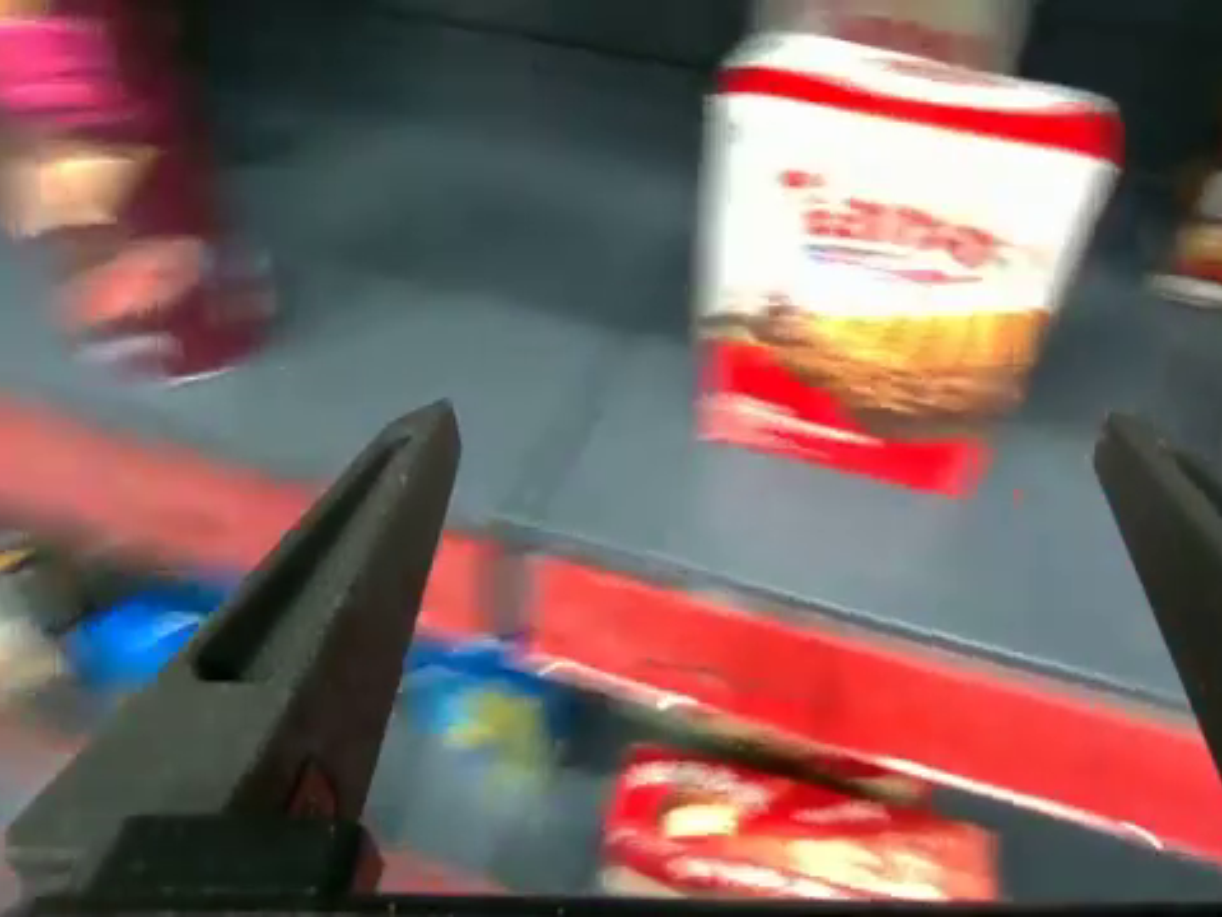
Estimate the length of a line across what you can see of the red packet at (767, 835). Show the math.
Real span ≈ 24.0 cm
Opposite edges: (610, 812), (993, 869)
Span in the image = sqrt((993 - 610)^2 + (869 - 812)^2) = 387 px
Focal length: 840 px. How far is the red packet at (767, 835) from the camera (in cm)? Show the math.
Distance from the camera = focal length * real span / span in the image = 840 * 24.0 / 387 = 52.1 cm
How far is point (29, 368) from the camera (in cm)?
32.8
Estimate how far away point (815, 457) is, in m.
0.32
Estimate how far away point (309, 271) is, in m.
0.39
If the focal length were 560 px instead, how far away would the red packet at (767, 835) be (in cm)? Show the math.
Distance from the camera = focal length * real span / span in the image = 560 * 24.0 / 387 = 34.7 cm
